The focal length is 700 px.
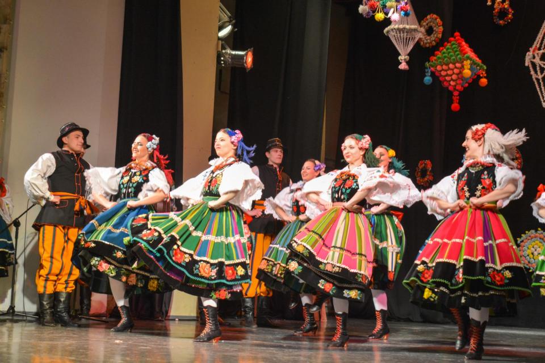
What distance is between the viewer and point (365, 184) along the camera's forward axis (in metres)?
4.52

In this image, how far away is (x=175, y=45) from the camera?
639 centimetres

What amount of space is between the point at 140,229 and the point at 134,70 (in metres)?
2.37

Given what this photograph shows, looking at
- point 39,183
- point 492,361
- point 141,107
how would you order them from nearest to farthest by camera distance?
point 492,361, point 39,183, point 141,107

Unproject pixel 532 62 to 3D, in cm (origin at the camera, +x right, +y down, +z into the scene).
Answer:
(259, -119, 694)

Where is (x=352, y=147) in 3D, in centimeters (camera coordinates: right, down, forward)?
(55, -23, 477)

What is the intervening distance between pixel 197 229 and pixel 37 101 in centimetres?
248

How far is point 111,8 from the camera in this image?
6.30 metres

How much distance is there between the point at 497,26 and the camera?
24.6 ft

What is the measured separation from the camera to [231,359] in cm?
356

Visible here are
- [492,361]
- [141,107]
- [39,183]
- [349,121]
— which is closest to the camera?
[492,361]

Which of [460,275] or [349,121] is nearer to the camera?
[460,275]

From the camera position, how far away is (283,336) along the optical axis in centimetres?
511

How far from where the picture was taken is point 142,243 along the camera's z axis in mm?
4285

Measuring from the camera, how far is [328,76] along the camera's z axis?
29.4 ft

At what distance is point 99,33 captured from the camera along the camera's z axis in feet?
20.5

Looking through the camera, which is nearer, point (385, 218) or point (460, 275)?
point (460, 275)

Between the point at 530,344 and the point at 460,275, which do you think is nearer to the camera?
the point at 460,275

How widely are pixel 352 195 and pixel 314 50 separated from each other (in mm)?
2727

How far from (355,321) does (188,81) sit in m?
3.06

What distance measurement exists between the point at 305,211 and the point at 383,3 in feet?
6.00

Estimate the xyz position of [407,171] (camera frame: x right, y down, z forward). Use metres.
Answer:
(1.16, -0.09, 6.00)

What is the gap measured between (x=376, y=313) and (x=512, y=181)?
5.25ft
